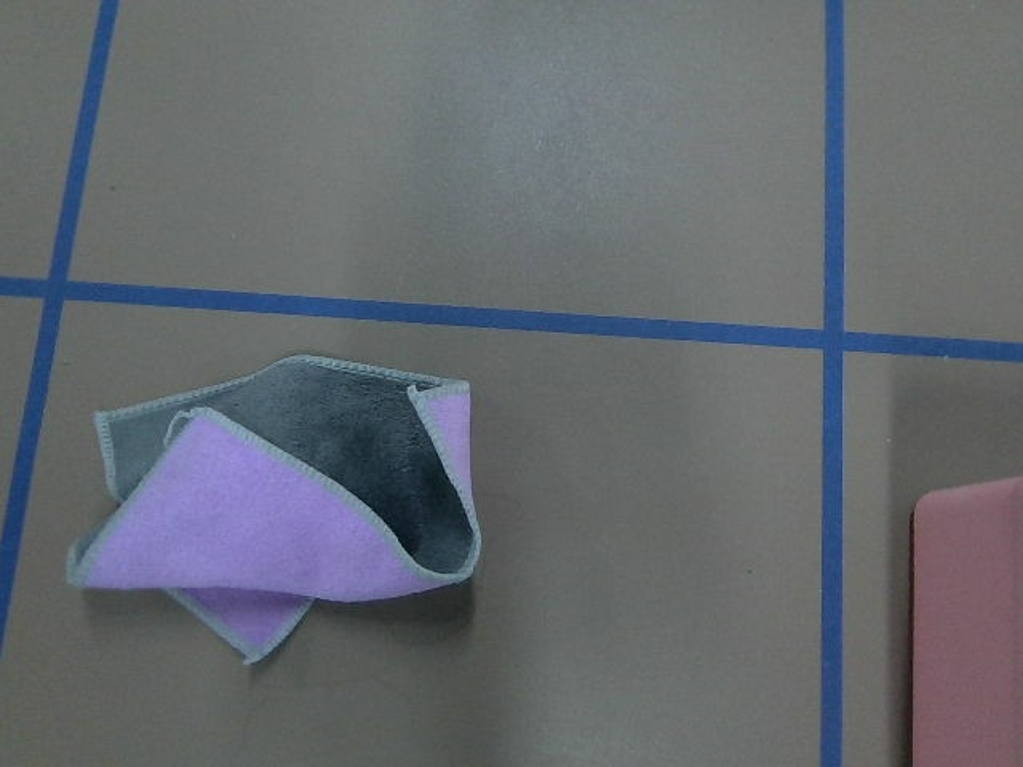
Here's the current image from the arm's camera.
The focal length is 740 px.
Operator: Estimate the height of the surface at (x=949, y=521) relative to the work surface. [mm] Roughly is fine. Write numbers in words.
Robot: Thirty-eight millimetres.
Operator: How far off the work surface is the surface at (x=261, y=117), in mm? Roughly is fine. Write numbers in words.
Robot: Zero millimetres.
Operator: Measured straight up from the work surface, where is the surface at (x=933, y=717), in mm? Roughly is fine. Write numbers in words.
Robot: Twenty-five millimetres.
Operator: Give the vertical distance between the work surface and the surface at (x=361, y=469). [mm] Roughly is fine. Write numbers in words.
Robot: Twenty-two millimetres.
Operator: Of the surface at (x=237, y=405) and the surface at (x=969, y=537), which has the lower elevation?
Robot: The surface at (x=237, y=405).
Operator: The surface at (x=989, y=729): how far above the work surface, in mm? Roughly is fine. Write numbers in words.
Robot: Seventy millimetres.
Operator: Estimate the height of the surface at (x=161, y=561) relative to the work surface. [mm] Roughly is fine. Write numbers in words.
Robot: Thirty-nine millimetres.
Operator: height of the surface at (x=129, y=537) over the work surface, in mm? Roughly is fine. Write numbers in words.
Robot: Forty-four millimetres.
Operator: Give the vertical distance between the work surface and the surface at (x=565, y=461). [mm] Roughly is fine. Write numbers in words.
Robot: Zero millimetres.
